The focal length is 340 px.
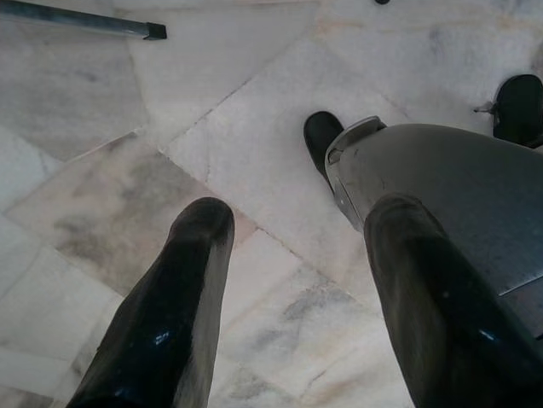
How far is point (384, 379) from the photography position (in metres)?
0.702

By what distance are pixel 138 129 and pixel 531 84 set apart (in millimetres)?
641

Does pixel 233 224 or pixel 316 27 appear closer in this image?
pixel 233 224

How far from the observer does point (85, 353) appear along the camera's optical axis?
0.714 metres

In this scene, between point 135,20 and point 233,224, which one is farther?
point 135,20

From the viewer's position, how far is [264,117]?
1.874ft

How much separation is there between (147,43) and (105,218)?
30.9cm

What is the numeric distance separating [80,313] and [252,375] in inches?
14.60

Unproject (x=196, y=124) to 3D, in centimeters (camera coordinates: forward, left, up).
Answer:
(57.4, 12.5, 13.4)

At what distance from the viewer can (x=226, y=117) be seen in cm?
57.1

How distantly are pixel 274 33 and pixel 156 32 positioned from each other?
7.15 inches

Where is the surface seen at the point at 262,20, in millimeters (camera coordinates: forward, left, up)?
(529, 13, 286)

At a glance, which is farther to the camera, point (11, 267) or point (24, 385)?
point (24, 385)

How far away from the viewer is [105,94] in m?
0.563

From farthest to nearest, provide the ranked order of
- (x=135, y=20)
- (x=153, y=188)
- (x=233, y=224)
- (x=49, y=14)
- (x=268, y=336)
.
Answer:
(x=268, y=336)
(x=153, y=188)
(x=135, y=20)
(x=49, y=14)
(x=233, y=224)

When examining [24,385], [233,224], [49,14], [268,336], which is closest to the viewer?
[233,224]

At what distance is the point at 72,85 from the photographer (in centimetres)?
56.1

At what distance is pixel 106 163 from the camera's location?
0.593 m

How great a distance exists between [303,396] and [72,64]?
0.764 metres

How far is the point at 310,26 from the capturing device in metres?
0.531

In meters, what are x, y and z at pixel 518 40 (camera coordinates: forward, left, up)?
(0.526, -0.385, 0.254)

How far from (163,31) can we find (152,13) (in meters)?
0.031

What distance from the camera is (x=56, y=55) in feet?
1.799
